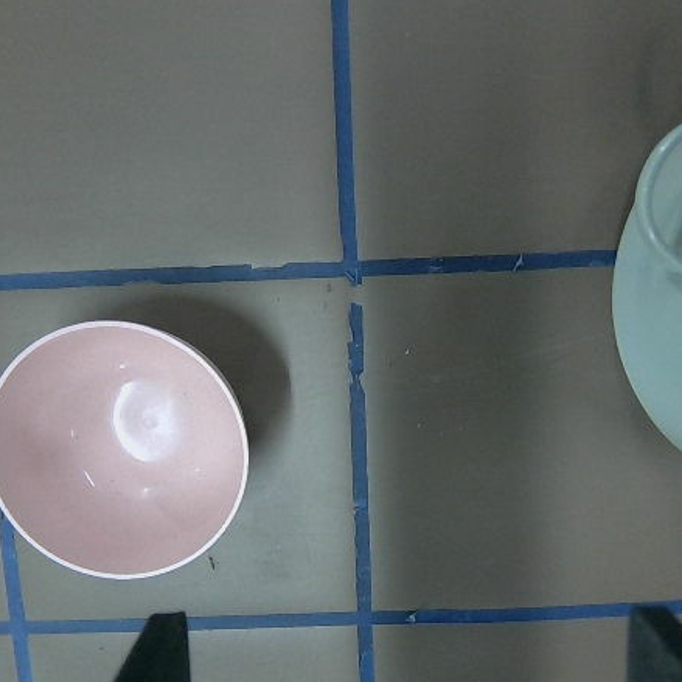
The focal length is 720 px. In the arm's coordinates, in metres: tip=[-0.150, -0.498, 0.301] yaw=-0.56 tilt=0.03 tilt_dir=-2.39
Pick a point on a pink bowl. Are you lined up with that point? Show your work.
Pink bowl: at (114, 449)
Spot straight below the gripper: (373, 393)
Offset right in the picture ≈ -0.167 m
Offset up in the picture ≈ -0.031 m
Picture right, in the arm's axes = (cos(yaw), sin(yaw)) = (cos(-0.56), sin(-0.56)) = (0.847, -0.531)
Picture up, in the arm's axes = (-sin(yaw), cos(yaw)) = (0.531, 0.847)
Move = offset right × picture right + offset up × picture up = -0.167 × (0.847, -0.531) + (-0.031) × (0.531, 0.847) = (-0.158, 0.062) m
Target = tip + move = (-0.150, -0.498) + (-0.158, 0.062) = (-0.308, -0.436) m
Length of the move = √((-0.158)² + 0.062²) = 0.170 m
Lined up (within 0.02 m)? 0.170 ≥ 0.02, so no
